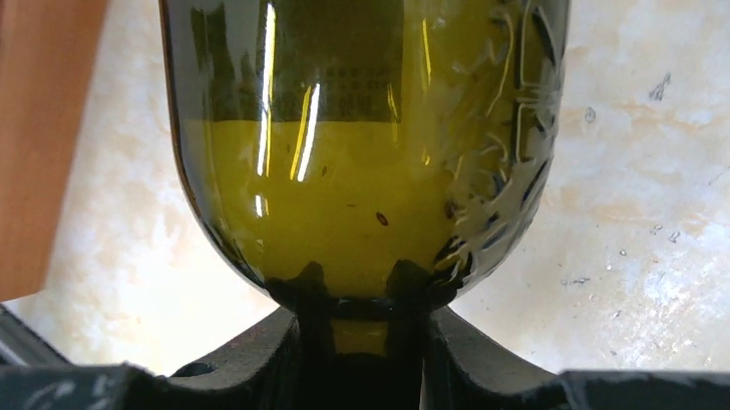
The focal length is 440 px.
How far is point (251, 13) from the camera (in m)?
0.071
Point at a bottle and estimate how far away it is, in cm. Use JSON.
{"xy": [365, 91], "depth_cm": 7.2}
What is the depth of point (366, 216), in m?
0.078
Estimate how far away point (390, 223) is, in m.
0.079
